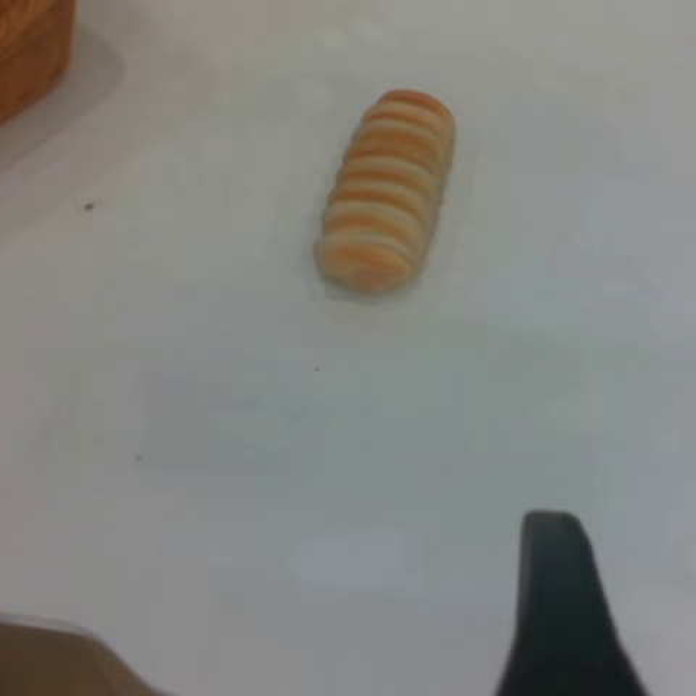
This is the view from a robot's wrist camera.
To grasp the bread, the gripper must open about 6.4 cm.
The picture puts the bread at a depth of 50.1 cm.
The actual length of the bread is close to 12.7 cm.
